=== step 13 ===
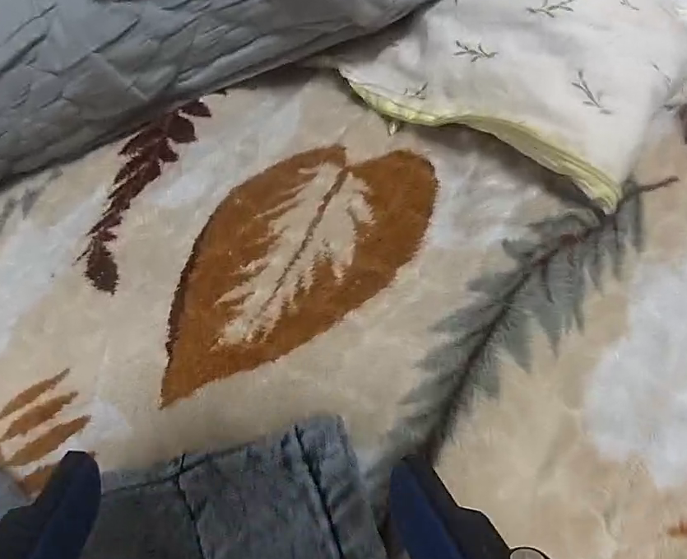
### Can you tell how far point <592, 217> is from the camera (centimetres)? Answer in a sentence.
The camera's distance to point <592, 217> comes out to 22.2 cm.

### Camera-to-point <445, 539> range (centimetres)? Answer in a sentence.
The image puts point <445, 539> at a depth of 8.3 cm.

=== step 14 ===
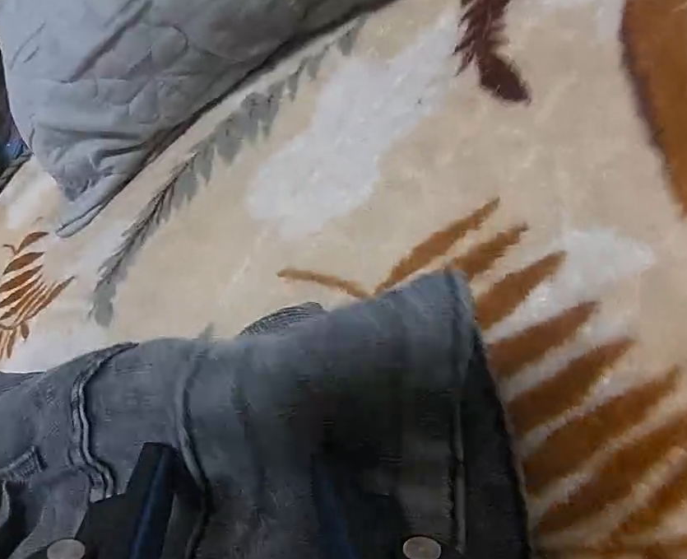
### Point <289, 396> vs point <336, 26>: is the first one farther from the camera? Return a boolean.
false

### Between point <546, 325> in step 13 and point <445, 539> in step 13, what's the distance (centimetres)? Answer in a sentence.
Going straight from point <546, 325> in step 13 to point <445, 539> in step 13 covers 12.0 cm.

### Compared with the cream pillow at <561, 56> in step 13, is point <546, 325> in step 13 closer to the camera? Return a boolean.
true

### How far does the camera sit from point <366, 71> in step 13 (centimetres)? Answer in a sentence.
Point <366, 71> in step 13 appears at a camera distance of 30.2 cm.

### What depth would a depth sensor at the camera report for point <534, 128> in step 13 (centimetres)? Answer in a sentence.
The z-distance from the camera to point <534, 128> in step 13 is 22.7 cm.

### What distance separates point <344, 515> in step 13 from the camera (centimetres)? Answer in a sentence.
The range from the camera to point <344, 515> in step 13 is 14.8 cm.

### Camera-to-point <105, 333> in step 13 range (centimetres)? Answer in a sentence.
Point <105, 333> in step 13 has a depth from the camera of 23.1 cm.

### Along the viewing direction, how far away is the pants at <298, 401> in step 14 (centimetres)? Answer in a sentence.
The camera depth at the pants at <298, 401> in step 14 is 11.9 cm.

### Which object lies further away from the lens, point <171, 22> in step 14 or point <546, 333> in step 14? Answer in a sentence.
Of the two, point <171, 22> in step 14 and point <546, 333> in step 14, the farther is point <171, 22> in step 14.

